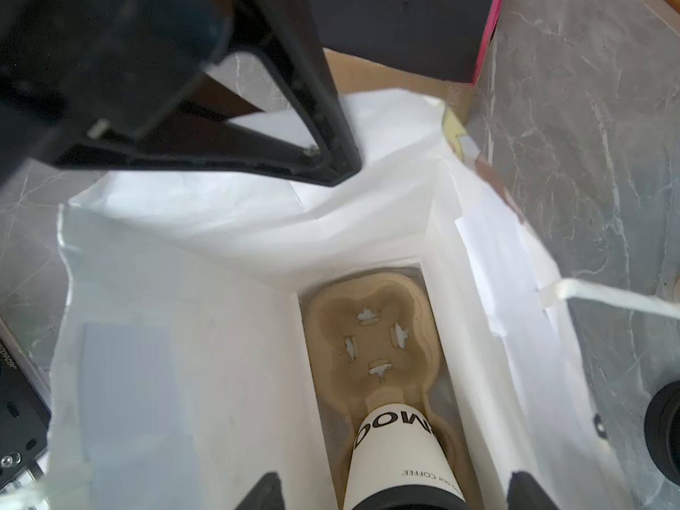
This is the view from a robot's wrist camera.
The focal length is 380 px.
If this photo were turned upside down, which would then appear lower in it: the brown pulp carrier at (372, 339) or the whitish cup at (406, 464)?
the brown pulp carrier
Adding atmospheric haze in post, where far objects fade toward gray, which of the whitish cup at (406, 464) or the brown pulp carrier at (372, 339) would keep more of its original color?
the whitish cup
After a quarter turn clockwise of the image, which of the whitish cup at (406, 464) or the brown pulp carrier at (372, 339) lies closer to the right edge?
the brown pulp carrier
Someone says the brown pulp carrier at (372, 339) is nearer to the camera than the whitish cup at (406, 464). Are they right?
no
